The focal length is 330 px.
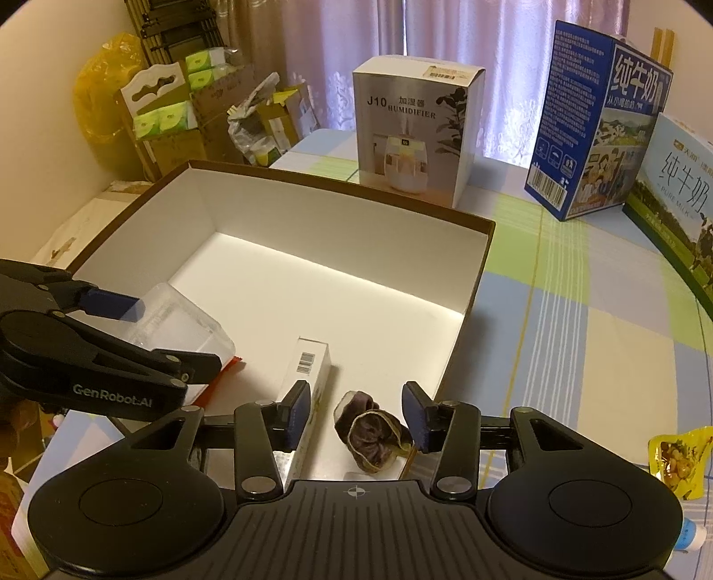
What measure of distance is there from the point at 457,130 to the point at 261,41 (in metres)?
1.48

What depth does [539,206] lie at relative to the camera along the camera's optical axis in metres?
0.41

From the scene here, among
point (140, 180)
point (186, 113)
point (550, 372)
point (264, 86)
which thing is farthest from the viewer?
point (140, 180)

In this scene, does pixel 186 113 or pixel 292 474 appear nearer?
pixel 292 474

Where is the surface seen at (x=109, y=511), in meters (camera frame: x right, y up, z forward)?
(-0.044, -0.036, 0.039)

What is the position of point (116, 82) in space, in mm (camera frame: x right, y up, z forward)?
(-896, 847, 780)

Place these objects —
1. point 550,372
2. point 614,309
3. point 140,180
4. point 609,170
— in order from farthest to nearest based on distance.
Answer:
point 140,180 > point 609,170 > point 614,309 > point 550,372

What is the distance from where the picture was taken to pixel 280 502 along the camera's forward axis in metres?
0.05

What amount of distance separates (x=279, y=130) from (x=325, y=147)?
1.556 ft

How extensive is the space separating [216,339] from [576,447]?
17.9 centimetres

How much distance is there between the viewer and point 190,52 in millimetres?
1111

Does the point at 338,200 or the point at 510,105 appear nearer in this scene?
the point at 338,200

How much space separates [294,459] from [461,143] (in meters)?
0.33

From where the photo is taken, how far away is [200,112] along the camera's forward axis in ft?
2.63

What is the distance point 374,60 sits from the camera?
12.27 inches

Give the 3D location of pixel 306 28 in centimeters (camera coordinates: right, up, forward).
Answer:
(-21.6, 121.4, 105.7)

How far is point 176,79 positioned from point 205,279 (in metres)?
1.23

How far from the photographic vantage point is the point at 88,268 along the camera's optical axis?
246 millimetres

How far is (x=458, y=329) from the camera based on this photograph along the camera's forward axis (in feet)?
0.98

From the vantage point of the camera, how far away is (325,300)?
32.6cm

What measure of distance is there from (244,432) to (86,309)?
0.588 feet

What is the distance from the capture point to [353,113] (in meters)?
1.34

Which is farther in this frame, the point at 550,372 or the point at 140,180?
the point at 140,180
